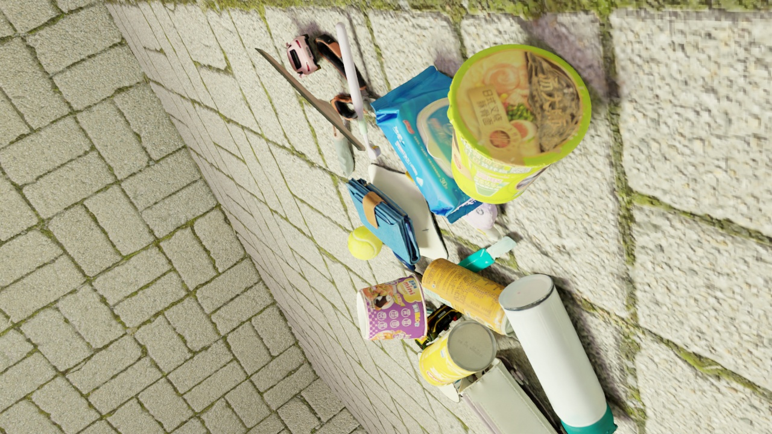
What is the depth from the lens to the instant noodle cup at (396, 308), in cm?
91.4
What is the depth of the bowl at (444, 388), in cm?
102.9
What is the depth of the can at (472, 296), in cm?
75.6
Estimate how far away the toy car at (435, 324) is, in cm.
97.3
